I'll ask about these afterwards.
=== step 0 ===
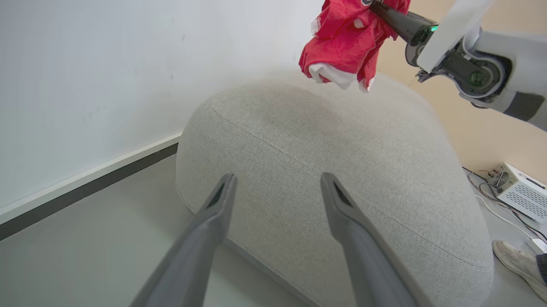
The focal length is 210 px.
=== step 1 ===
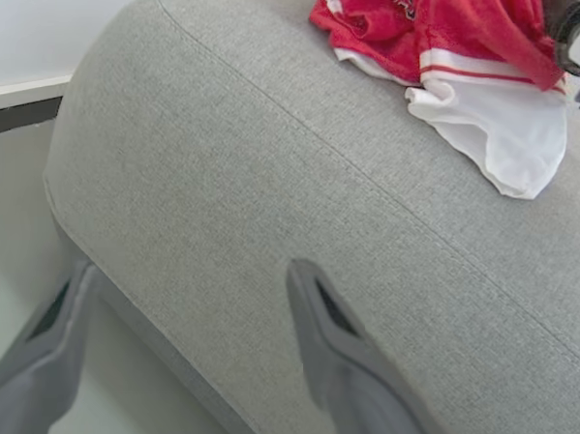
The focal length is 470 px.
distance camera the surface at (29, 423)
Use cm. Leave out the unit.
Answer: 6.6
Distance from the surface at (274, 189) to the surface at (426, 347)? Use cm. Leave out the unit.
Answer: 13.3
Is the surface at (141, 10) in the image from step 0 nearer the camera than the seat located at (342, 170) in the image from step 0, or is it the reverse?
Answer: seat located at (342, 170) in the image from step 0
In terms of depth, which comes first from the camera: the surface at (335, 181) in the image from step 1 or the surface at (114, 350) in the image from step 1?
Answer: surface at (335, 181) in the image from step 1
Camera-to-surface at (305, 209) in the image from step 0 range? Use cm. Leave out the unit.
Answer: 30.0
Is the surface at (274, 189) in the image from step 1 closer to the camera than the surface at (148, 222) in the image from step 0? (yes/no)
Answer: Yes.
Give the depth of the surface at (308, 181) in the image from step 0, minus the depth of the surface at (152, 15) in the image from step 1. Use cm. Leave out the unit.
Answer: -4.6
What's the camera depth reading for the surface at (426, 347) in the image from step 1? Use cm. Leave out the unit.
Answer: 30.7
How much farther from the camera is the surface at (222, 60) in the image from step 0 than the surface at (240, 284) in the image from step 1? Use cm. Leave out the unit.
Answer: 31.5
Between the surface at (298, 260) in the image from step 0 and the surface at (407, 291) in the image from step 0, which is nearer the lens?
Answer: surface at (407, 291) in the image from step 0
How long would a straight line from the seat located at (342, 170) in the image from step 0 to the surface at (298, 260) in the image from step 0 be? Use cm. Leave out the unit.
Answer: 16.2
